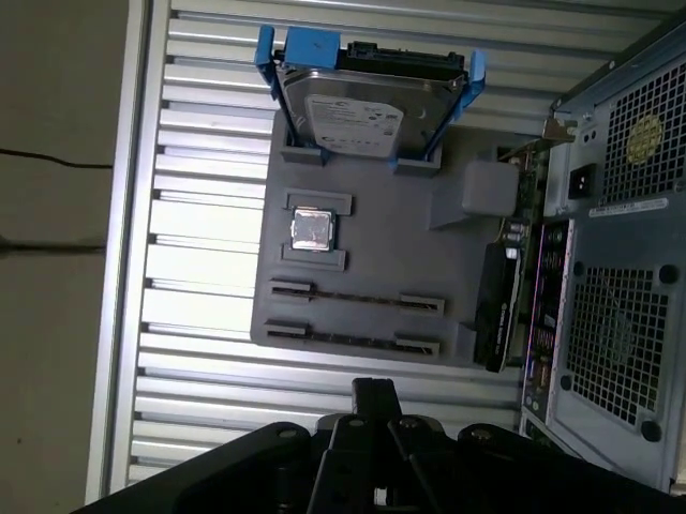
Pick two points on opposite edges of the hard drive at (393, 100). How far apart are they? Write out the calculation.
Real span ≈ 11.2 cm
Edges: (268, 83), (462, 110)
Apparent span = √((462 - 268)² + (110 - 83)²) = 196 px
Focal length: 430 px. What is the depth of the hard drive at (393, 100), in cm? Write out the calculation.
Depth = focal length × real span / apparent span = 430 × 11.2 / 196 = 24.6 cm
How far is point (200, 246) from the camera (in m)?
0.372
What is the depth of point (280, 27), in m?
0.371
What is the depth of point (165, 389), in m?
0.373
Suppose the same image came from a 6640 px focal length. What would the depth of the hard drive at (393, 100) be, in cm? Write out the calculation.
Depth = focal length × real span / apparent span = 6640 × 11.2 / 196 = 379.4 cm
